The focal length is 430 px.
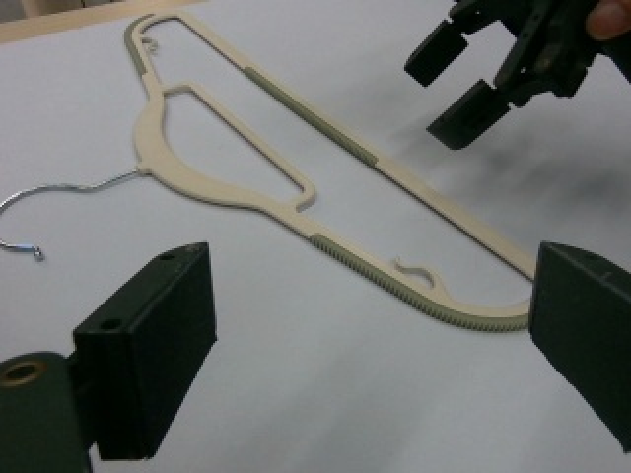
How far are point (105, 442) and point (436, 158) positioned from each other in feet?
0.884

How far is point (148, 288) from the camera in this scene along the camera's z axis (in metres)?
0.079

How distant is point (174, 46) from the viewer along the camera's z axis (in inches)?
14.70

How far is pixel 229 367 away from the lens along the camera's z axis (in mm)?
178

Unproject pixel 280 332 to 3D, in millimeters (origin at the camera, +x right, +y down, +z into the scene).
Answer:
(-15, 43, 191)

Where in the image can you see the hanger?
(219, 188)

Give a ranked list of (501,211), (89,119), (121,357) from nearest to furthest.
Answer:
(121,357)
(501,211)
(89,119)

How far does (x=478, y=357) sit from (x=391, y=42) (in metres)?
0.345

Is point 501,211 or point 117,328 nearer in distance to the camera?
point 117,328

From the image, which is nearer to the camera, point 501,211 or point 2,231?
point 2,231

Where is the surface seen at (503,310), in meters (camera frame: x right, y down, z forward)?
(0.094, 0.037, 0.208)

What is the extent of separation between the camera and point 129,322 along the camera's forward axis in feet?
0.224

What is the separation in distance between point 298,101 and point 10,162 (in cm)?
18.7

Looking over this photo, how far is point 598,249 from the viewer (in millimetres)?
247

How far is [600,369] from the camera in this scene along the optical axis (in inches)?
2.98

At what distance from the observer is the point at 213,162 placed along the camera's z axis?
10.60 inches

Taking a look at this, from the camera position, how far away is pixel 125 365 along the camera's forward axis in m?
0.068

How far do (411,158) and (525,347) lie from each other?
147 mm
